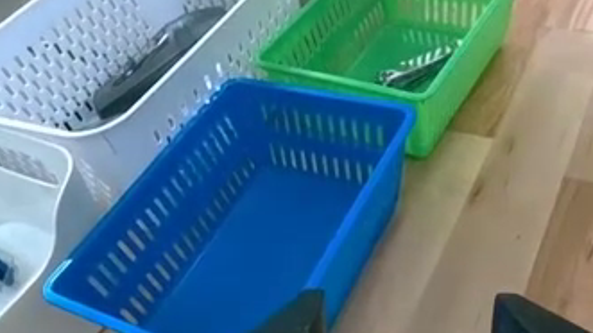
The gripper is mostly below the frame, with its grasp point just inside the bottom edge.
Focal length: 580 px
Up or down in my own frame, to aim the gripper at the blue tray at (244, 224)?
down
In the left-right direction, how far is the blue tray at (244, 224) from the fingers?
7.3 cm left
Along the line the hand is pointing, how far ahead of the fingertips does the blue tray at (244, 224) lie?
20.3 cm
